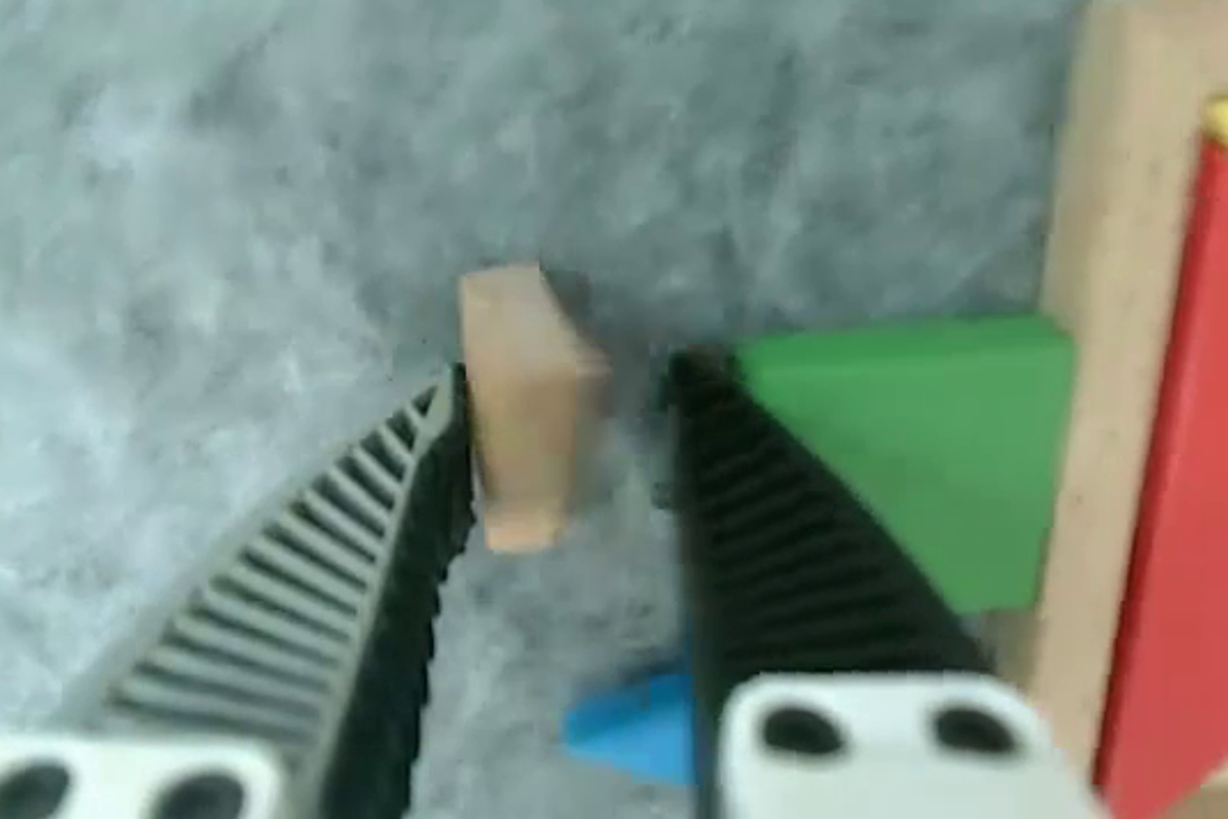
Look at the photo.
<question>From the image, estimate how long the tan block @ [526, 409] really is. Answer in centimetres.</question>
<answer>Best guess, 2.9 cm.</answer>
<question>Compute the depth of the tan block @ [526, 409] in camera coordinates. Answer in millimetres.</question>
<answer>That's 100 mm.</answer>
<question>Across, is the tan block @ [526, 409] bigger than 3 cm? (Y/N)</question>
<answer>N</answer>
